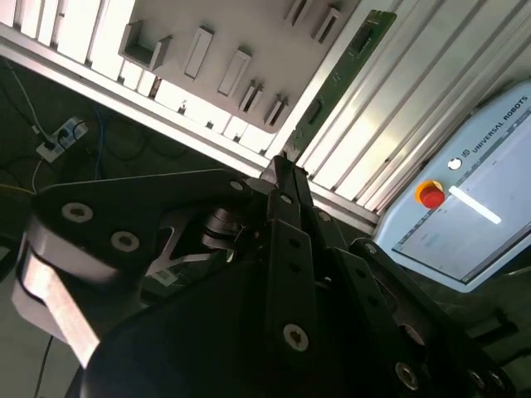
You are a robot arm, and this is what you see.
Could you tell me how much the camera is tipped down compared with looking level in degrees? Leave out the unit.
57
